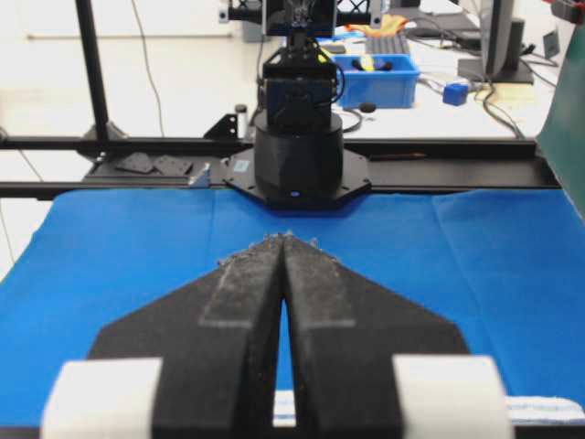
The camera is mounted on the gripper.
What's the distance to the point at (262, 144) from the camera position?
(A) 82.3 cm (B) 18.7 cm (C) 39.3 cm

A

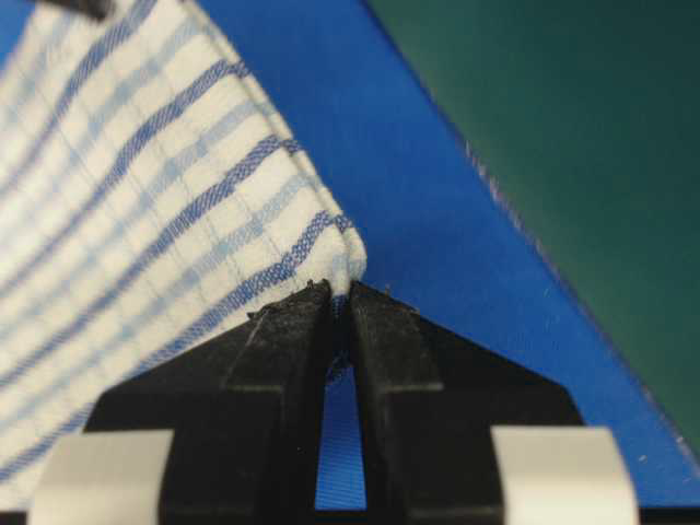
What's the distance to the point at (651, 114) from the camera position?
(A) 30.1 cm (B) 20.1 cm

A

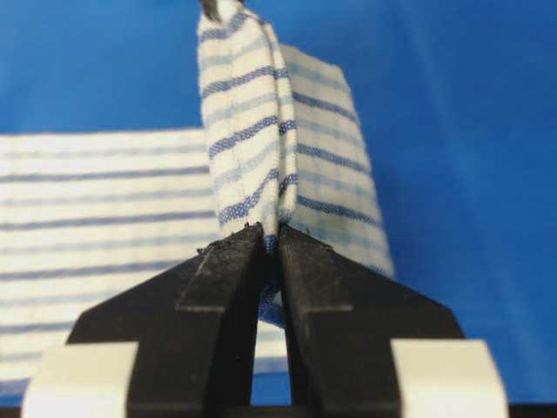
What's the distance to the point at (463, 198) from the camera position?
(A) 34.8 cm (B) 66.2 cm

A

